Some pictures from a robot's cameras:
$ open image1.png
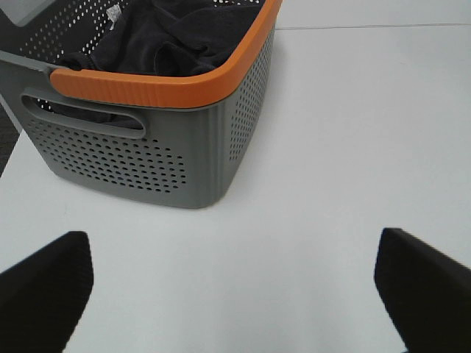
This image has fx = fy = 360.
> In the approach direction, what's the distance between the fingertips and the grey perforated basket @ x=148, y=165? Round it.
9 inches
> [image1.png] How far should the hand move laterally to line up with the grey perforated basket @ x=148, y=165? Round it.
left by 3 inches
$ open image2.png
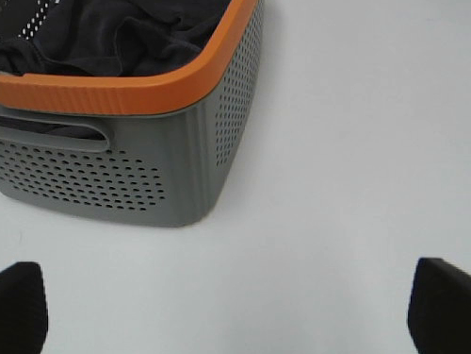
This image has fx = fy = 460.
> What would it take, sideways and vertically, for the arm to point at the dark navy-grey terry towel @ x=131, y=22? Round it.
left by 4 inches and up by 2 inches
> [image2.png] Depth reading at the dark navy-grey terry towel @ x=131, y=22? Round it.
18 inches
